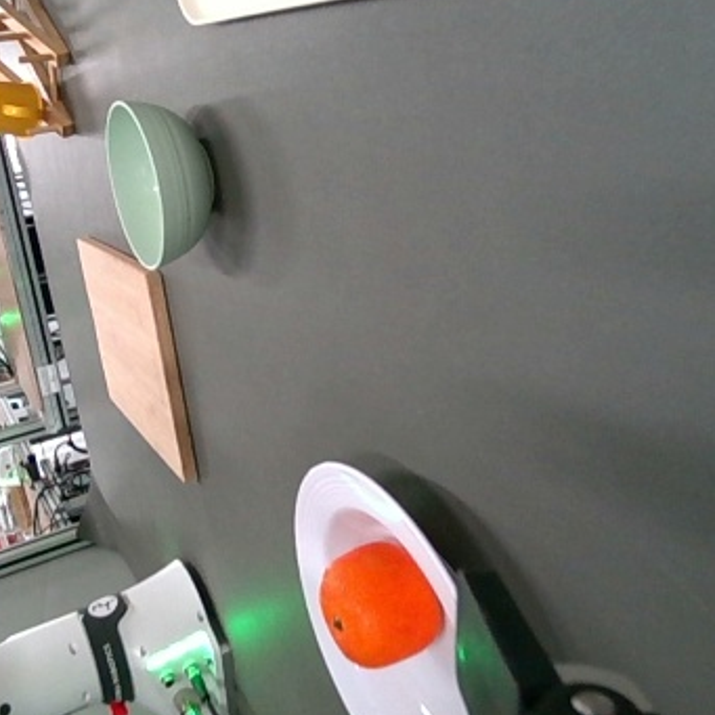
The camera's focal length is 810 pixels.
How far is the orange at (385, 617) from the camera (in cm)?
43.2
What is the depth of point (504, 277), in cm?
35.0
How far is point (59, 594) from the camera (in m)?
1.382
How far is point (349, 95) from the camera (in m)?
0.423
